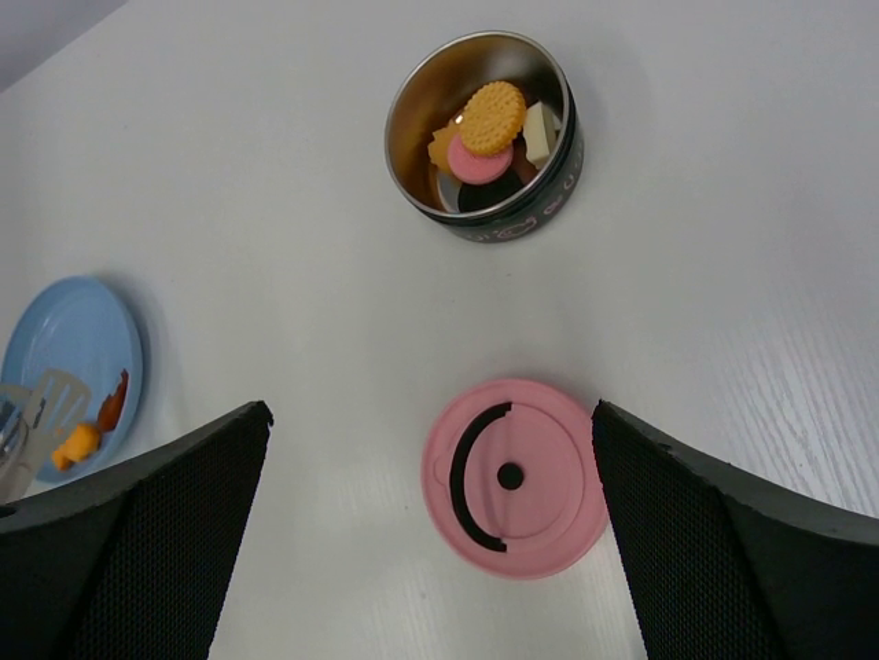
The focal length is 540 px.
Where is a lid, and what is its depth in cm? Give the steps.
Position in the image: (514, 498)
Opposite edges: (493, 381), (528, 578)
Apparent size = √((528 − 493)² + (578 − 381)²) = 200 px
Actual size ≈ 12.1 cm
Distance from the camera = focal length × actual size ÷ apparent size = 540 × 12.1 ÷ 200 = 32.7 cm
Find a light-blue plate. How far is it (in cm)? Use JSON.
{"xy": [77, 329], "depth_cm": 53.9}
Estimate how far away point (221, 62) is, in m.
0.514
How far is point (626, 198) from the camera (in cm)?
34.2
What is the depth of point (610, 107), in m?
0.354
